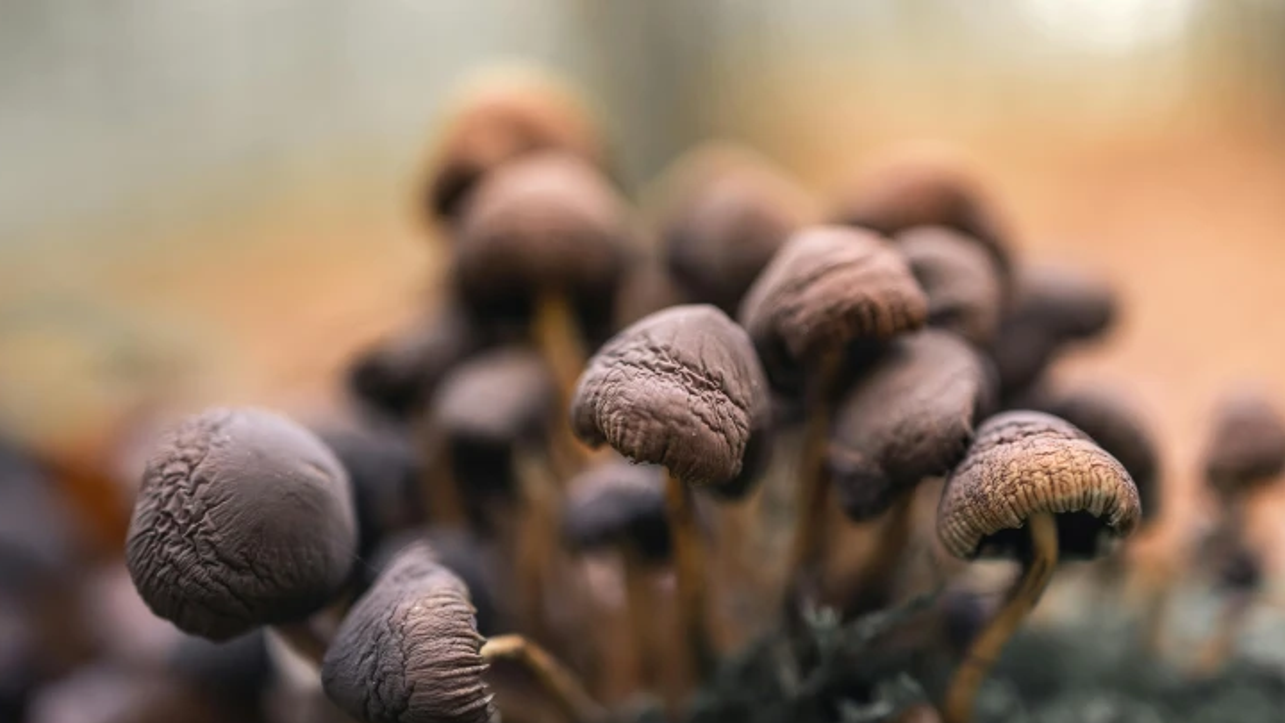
<question>What is the depth value of the brown mushroom @ (816, 345)? Answer in centimeters. Leave out the unit.</question>
<answer>14.0</answer>
<question>Is the tan mushroom cap @ (1036, 486) out past 31 cm from the camera?</question>
<answer>No</answer>
<question>In this image, is the dark brown mushroom cap @ (240, 523) over 6 cm away from the camera?</question>
<answer>Yes</answer>
